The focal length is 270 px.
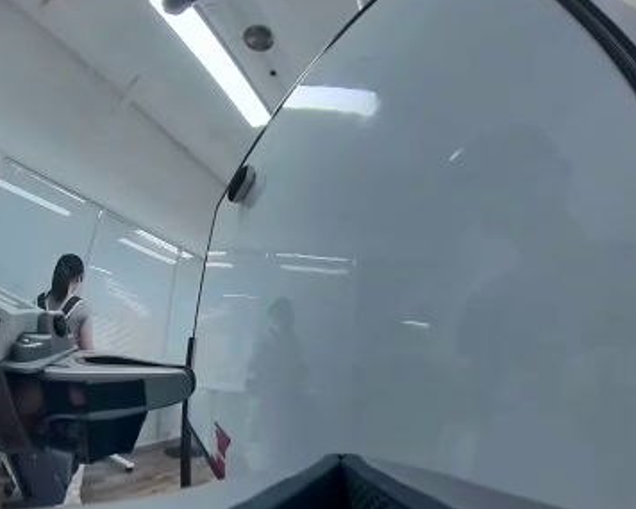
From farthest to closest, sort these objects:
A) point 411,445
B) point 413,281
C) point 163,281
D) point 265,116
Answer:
point 163,281 → point 265,116 → point 413,281 → point 411,445

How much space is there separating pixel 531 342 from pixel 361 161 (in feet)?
0.79

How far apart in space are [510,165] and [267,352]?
35.5 cm

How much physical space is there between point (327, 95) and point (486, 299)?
43.3 centimetres

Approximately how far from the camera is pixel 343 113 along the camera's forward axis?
0.37 meters

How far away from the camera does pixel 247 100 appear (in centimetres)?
197.8

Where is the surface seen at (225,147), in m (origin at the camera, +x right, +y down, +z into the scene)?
(-1.097, -1.312, 3.235)

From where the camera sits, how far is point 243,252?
600mm

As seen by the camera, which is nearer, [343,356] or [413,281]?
[413,281]

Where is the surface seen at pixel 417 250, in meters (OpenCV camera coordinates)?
(0.072, -0.004, 0.192)

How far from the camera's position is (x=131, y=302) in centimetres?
264.0

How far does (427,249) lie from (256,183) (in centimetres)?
56.5

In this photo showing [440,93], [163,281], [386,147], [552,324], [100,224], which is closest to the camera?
[552,324]

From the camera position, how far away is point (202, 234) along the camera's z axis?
355.1cm

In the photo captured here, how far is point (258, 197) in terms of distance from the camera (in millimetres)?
619

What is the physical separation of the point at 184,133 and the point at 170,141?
231mm

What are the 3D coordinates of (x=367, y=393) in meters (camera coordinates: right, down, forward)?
(0.038, 0.108, 0.189)

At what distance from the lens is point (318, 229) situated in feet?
1.09

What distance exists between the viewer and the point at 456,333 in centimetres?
14.4

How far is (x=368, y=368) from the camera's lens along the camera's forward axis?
19.5 cm

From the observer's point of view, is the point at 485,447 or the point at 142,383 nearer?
the point at 485,447

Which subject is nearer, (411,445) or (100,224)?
(411,445)

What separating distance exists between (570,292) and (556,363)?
0.04m
